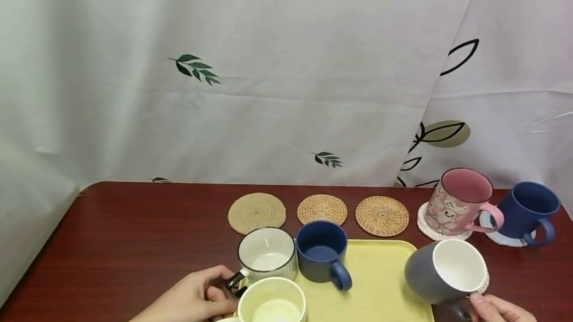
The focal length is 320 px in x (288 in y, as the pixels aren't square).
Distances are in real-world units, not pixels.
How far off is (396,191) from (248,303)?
16.35 inches

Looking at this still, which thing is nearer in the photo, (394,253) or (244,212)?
(394,253)

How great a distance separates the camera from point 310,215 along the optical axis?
0.626m

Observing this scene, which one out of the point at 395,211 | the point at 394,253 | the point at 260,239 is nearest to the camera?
the point at 260,239

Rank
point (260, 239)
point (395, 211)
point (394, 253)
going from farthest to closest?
point (395, 211), point (394, 253), point (260, 239)

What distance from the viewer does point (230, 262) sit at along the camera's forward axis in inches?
22.37

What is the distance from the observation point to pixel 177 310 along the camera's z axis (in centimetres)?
44.2

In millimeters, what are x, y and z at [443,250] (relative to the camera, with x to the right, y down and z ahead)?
(206, 130, 393)

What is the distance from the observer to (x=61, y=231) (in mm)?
646

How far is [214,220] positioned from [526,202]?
576mm

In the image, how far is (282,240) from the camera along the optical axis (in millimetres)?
492

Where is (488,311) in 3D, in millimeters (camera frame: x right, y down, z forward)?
(241, 199, 341)

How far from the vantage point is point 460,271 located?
377 millimetres

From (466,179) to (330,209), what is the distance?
0.846 ft

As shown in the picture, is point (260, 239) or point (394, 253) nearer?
point (260, 239)

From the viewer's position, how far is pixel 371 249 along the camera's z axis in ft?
1.814

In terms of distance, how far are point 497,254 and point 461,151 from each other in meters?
0.224

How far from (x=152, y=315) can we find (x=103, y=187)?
37.7 centimetres

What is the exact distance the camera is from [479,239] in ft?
1.817

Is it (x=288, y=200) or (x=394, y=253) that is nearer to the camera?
(x=394, y=253)

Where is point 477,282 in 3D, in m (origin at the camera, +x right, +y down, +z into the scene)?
(0.246, 0.172, 0.373)

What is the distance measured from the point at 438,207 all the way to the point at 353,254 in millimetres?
177

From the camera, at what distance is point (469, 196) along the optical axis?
490 millimetres
